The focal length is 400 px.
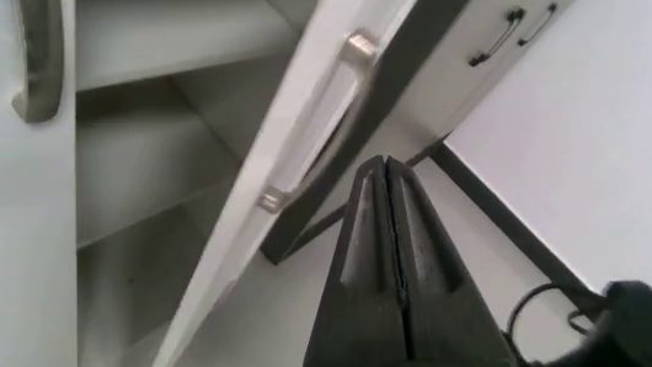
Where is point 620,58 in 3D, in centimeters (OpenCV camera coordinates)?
(62.0, -26.4, 80.2)

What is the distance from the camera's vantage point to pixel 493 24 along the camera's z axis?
1.748ft

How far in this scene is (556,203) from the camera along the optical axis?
1007 mm

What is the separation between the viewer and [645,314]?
0.24m

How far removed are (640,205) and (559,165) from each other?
197 millimetres

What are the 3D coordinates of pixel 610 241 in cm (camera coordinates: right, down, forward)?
(71.8, 14.8, 96.2)

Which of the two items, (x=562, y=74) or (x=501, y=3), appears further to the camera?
(x=562, y=74)

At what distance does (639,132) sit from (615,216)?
0.22m

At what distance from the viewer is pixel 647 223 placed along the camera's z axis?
0.90 meters

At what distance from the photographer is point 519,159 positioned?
1.02 metres

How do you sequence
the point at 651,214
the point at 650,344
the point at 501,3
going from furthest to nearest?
the point at 651,214
the point at 501,3
the point at 650,344

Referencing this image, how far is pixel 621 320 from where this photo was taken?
0.24 meters

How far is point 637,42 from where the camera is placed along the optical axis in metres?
0.77

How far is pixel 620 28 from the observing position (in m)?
0.78

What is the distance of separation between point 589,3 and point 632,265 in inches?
25.26

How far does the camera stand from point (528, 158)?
1.01 metres

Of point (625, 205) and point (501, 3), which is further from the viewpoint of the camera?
point (625, 205)

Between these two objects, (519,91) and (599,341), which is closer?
(599,341)

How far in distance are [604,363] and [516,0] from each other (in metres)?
0.46

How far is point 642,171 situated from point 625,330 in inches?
32.62

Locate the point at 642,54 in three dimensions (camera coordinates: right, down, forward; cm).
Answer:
(64.8, -26.4, 77.6)

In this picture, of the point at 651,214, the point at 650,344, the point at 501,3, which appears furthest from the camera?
the point at 651,214

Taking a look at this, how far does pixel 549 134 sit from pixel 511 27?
1.461 feet
